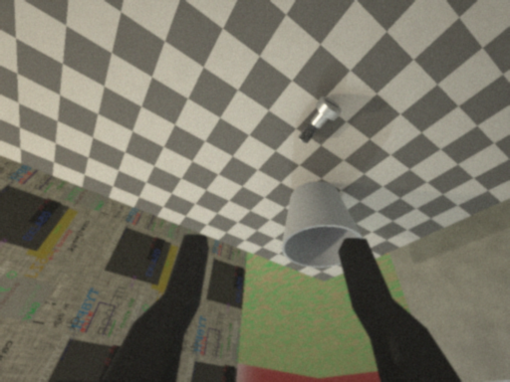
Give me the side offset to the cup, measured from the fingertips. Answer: right by 5.1 cm
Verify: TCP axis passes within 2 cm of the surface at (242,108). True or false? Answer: false
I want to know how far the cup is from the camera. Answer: 25.9 cm
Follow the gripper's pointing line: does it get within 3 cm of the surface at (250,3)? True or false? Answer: false
